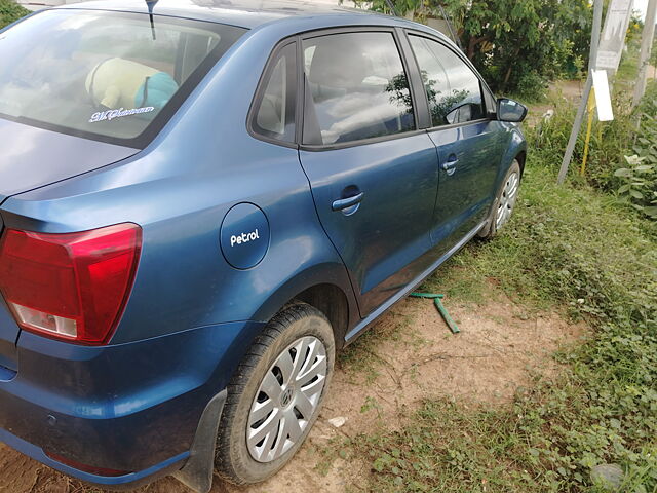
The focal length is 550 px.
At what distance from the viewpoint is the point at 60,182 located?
141 centimetres

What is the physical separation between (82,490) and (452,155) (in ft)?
7.53

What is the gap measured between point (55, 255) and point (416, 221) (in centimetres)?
176

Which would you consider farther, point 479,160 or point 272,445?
point 479,160

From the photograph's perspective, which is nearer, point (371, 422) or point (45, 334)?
point (45, 334)

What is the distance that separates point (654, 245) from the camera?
470 centimetres

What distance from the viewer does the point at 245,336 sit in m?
1.67

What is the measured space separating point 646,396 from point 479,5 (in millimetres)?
8328

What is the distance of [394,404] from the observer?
2633 mm

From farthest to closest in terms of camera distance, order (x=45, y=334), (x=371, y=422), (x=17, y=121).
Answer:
(x=371, y=422) > (x=17, y=121) > (x=45, y=334)

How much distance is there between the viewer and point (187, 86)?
1.73 metres

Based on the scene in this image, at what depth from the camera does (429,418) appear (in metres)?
2.54

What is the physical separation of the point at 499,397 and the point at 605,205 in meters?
3.63

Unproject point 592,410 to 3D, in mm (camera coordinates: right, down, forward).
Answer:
(1277, 791, 2633)

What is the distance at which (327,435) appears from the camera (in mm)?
2408

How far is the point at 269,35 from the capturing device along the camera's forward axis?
1.94 m

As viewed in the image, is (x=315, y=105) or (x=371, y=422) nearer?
(x=315, y=105)

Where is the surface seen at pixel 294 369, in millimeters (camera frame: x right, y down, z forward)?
(-128, 455, 2021)

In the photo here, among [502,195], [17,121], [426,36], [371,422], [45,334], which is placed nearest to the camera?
[45,334]

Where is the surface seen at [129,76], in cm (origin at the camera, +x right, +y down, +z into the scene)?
(-70, -60, 193)

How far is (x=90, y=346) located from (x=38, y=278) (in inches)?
8.4

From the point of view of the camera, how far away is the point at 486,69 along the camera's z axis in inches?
463

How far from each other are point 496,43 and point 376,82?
968cm
